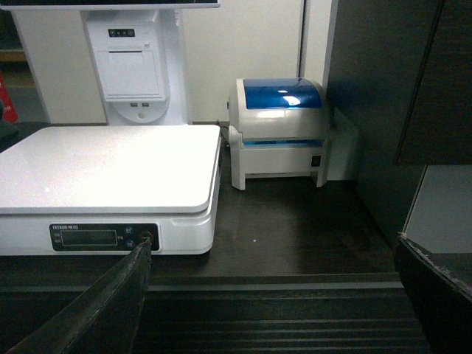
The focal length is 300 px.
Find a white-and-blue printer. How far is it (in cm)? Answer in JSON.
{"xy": [282, 129], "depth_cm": 48.3}
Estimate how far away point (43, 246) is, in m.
0.364
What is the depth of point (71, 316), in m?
0.067
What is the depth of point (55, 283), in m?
0.362
